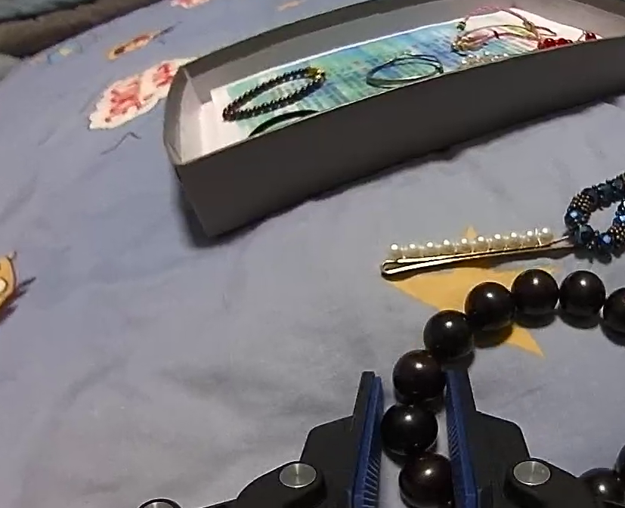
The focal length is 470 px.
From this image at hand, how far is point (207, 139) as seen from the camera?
0.276m

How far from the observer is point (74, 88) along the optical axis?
51.4 centimetres

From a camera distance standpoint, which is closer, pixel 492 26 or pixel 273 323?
pixel 273 323

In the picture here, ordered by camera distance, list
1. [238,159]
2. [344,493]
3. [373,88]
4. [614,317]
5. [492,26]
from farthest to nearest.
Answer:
1. [492,26]
2. [373,88]
3. [238,159]
4. [614,317]
5. [344,493]

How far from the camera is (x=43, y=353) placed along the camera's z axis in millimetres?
154

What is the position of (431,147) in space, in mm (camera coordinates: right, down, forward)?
(50, -46, 192)

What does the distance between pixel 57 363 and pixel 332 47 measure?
0.292 meters

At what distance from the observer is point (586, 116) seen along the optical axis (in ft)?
0.615

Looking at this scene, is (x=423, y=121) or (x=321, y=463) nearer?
(x=321, y=463)

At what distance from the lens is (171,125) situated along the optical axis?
236 millimetres

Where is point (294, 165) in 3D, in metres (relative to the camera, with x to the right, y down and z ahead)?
(-0.008, -0.034, 0.182)

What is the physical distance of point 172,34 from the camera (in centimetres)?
60.2

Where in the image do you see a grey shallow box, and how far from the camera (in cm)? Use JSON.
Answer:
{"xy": [416, 143], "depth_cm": 19.0}

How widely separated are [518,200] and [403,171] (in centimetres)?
5.0

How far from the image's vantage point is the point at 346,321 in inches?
5.36

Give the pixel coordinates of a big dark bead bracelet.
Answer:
(575, 294)

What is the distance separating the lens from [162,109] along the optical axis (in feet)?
1.109

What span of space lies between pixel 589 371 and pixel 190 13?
805 millimetres

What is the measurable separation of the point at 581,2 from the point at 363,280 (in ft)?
0.969
